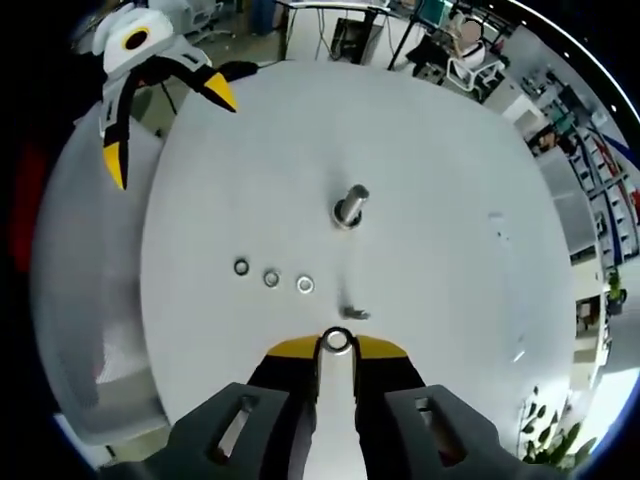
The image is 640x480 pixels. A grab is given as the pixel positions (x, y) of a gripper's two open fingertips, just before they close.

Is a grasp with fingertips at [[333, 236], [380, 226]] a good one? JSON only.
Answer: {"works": false, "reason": "misses"}

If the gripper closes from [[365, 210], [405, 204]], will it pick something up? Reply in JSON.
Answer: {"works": false, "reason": "finger_hits_object"}

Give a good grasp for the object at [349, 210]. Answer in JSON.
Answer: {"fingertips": [[334, 197], [367, 216]]}

